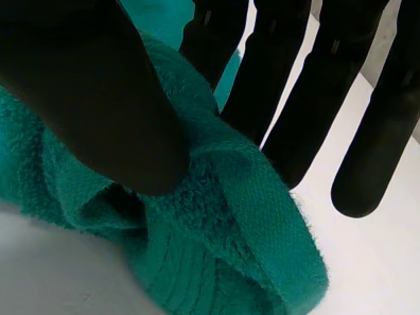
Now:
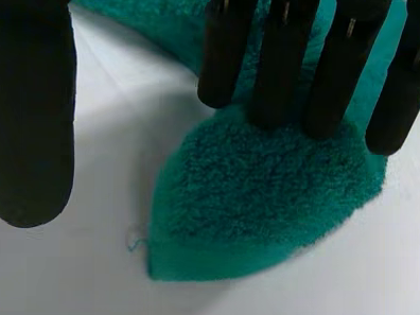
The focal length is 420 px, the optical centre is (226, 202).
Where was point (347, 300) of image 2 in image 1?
out of view
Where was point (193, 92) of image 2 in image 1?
hidden
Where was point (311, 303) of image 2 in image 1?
out of view
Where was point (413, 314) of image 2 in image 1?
out of view
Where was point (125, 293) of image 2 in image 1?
out of view
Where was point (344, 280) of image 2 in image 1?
out of view
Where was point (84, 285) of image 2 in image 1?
out of view
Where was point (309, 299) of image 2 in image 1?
out of view
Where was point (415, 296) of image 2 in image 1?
out of view
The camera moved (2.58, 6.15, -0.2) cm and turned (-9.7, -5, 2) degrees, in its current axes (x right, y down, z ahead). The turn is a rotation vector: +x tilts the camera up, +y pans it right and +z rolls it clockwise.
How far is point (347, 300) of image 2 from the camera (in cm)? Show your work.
Same point in image 1: out of view, so can't triangulate
Estimated depth: about 18.9 cm
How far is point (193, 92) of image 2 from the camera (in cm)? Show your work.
Same point in image 1: hidden, so can't triangulate
Estimated depth: about 18.6 cm
